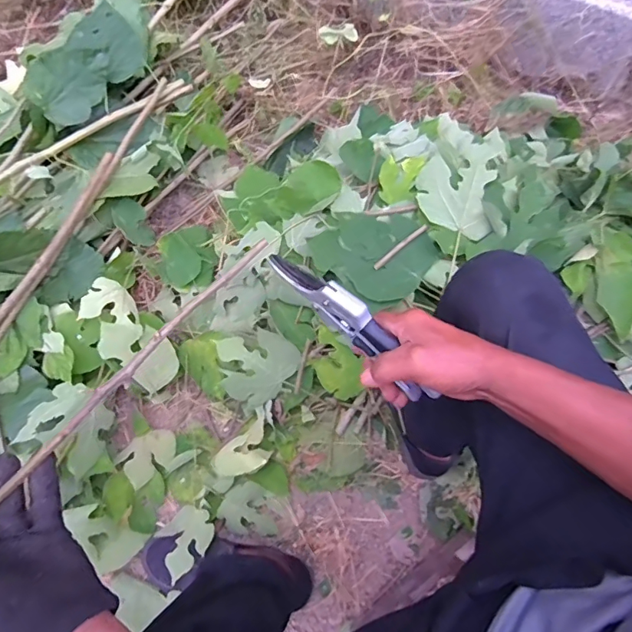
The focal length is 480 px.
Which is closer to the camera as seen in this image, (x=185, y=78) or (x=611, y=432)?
(x=611, y=432)

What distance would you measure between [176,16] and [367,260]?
787 millimetres

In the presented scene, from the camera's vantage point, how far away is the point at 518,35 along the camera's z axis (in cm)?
110.1

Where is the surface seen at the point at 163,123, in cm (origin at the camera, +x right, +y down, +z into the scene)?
(-29.6, -37.5, 93.9)

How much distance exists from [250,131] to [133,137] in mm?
247

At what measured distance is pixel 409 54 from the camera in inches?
41.20

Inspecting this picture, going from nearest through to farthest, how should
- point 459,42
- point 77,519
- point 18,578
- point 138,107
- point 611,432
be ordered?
point 18,578 < point 611,432 < point 77,519 < point 138,107 < point 459,42

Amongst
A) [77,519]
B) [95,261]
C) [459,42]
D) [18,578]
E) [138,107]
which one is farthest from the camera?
[459,42]

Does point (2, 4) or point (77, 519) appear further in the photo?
point (2, 4)

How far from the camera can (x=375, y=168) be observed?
2.709 ft

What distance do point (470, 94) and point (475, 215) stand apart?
1.465 feet

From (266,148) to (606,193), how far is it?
2.186ft

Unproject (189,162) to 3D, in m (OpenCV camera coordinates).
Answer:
(-0.254, -0.309, 0.972)

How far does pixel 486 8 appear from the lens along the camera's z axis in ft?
3.479

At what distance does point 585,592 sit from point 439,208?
0.567m

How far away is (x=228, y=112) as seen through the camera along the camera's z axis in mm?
1051

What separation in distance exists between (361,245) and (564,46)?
2.551 feet

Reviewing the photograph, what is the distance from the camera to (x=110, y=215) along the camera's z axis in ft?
2.807

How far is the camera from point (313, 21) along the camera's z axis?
110.1cm

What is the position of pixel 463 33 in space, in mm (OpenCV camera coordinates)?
(332, -635, 1086)

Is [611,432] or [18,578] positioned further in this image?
[611,432]

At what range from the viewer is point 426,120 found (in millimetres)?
965

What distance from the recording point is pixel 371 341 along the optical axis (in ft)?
1.420
